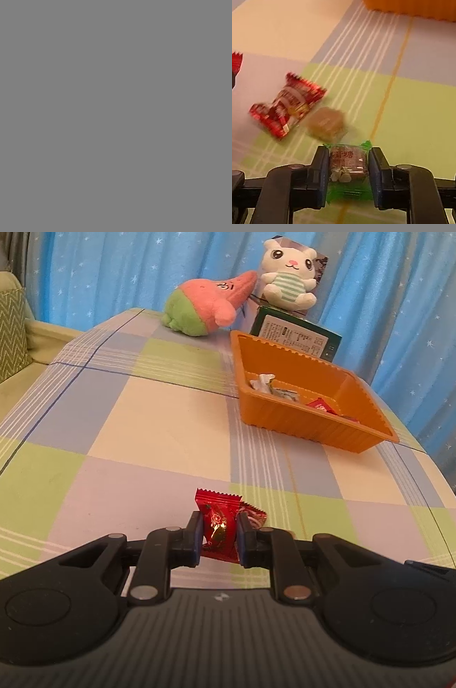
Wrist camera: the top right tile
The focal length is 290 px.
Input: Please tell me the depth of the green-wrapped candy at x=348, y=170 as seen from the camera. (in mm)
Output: 123 millimetres
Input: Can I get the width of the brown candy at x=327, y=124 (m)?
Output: 0.025 metres
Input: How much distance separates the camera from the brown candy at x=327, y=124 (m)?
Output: 0.193 metres
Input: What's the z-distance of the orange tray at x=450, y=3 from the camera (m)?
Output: 0.283 metres
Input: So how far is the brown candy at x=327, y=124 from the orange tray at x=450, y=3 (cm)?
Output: 18.8 centimetres
